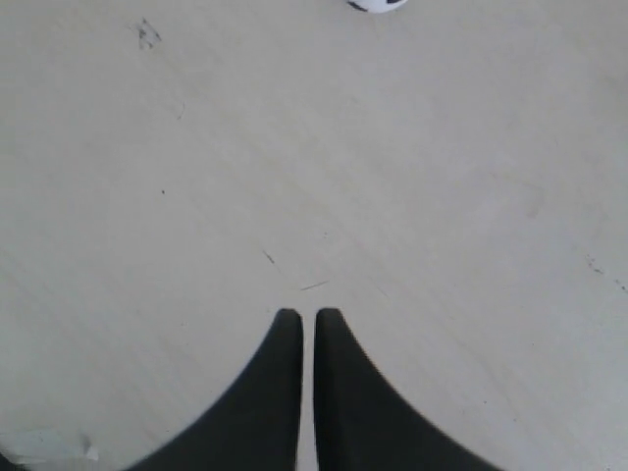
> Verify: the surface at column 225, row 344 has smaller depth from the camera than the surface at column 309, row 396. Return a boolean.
False
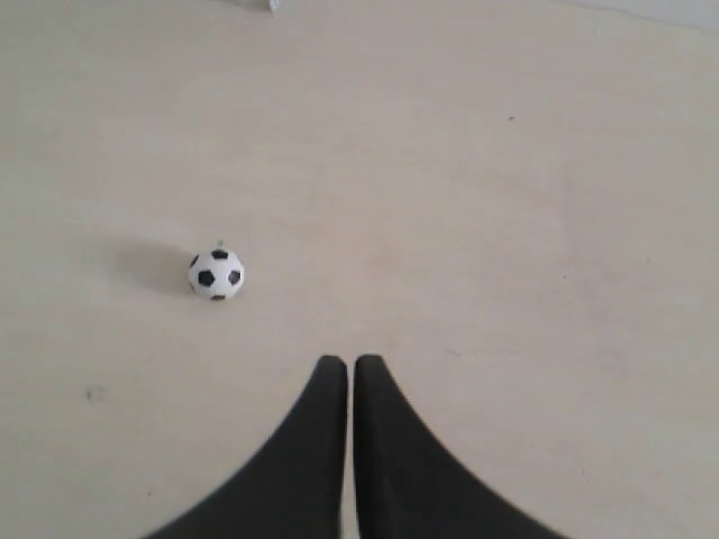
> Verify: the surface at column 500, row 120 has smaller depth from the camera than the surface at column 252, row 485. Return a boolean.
False
